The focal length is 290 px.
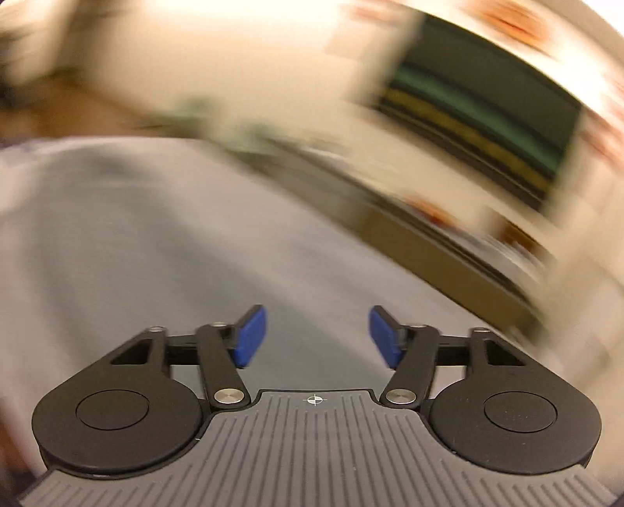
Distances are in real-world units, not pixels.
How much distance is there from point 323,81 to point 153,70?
7.010 ft

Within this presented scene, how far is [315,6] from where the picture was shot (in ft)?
5.345

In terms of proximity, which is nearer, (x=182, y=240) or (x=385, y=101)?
(x=182, y=240)

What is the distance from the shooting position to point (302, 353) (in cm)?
30.9

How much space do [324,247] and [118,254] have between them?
0.408 meters

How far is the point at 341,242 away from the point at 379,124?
132.7 centimetres

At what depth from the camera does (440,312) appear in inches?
23.38

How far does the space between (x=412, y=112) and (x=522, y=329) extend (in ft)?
4.488

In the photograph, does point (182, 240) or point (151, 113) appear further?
point (151, 113)

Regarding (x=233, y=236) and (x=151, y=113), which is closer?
(x=233, y=236)

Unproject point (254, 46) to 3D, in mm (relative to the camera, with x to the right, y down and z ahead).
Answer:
(-531, -1698, 1877)

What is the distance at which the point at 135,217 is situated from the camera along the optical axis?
0.364 metres

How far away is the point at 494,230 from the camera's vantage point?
4.936 feet

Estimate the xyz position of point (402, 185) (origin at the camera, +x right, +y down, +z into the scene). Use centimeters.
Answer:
(46.9, -38.9, 155.4)

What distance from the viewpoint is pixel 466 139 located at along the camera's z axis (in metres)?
1.408

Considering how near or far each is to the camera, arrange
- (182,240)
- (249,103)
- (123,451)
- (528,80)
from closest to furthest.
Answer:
(123,451), (182,240), (528,80), (249,103)

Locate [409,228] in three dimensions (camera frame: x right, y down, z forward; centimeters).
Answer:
(45.7, -13.2, 142.1)

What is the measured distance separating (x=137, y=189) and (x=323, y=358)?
416 millimetres

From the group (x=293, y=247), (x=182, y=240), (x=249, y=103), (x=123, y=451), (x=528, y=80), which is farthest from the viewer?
(x=249, y=103)

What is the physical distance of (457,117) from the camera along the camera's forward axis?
1404mm

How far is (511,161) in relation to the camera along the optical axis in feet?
4.348

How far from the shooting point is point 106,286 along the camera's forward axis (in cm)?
24.0

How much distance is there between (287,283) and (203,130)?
2.357 metres
